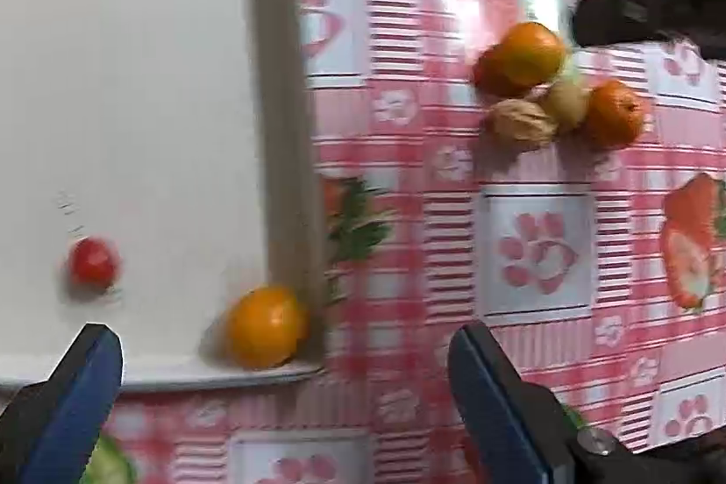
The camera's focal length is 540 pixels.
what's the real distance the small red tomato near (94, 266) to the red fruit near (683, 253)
329 millimetres
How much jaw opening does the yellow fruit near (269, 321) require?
39 millimetres
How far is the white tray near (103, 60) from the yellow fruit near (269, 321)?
152 millimetres
